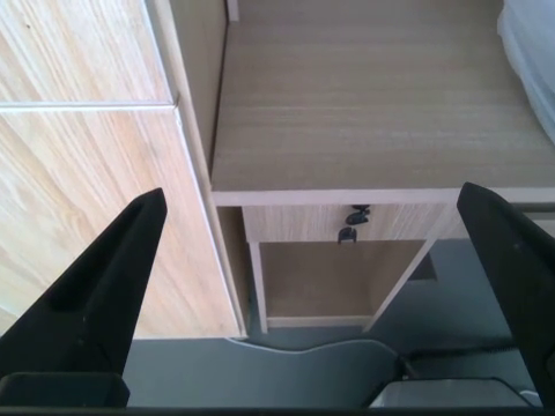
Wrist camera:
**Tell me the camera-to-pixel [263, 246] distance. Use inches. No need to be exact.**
25

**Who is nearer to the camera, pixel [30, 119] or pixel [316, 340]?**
pixel [30, 119]

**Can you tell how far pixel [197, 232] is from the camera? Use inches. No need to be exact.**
20

